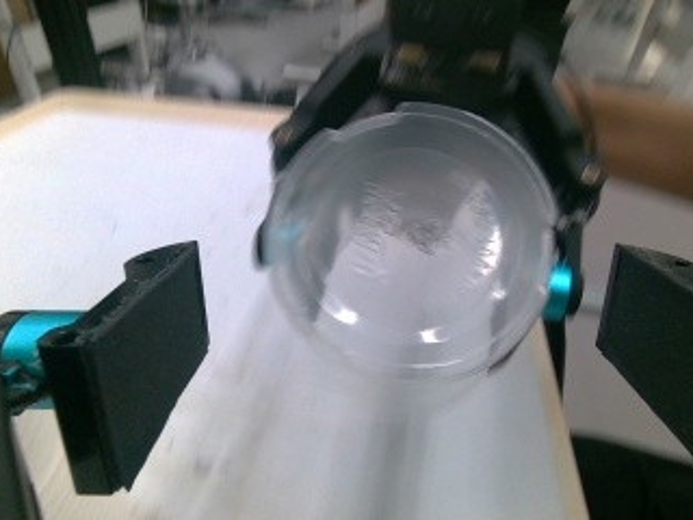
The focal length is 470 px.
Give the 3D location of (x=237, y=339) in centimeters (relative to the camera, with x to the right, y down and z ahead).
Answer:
(-6.5, 4.7, 28.0)

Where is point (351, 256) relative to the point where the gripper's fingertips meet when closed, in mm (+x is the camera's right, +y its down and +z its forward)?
(-11, -8, 27)

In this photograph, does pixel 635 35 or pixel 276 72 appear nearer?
pixel 276 72

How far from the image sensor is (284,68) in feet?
9.03

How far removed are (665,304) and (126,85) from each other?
2620 mm

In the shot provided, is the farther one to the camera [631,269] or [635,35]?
[635,35]

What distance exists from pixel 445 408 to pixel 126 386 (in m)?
0.20

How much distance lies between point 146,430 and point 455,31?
159 millimetres

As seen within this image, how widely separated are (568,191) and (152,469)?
0.21 metres

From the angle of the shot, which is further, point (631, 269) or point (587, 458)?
point (587, 458)

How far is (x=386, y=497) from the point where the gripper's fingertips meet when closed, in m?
0.14

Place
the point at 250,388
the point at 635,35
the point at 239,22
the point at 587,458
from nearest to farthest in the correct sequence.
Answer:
the point at 250,388 → the point at 587,458 → the point at 635,35 → the point at 239,22

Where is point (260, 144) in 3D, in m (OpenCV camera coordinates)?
(-0.090, -0.122, 0.499)

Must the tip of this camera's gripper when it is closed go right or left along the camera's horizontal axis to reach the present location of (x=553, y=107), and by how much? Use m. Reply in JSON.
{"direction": "right", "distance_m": 0.062}

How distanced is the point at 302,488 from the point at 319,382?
0.194 ft

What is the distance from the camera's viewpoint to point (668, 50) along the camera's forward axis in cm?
277.8

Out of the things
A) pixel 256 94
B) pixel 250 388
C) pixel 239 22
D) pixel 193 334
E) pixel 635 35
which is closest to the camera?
pixel 193 334

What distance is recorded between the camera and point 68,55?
118.8 centimetres

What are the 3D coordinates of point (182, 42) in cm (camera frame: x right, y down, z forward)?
(-93.3, -124.4, 269.8)

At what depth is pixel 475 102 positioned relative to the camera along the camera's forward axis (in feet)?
0.57

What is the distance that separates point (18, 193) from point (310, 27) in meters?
3.81

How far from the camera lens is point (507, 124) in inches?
6.84

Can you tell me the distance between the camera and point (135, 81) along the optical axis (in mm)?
2366

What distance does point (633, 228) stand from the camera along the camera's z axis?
155.5 cm

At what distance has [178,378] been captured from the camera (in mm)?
89

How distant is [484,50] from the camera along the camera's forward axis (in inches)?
6.64

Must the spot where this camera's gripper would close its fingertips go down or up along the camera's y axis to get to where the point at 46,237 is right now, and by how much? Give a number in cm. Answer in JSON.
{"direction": "up", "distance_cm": 2.4}
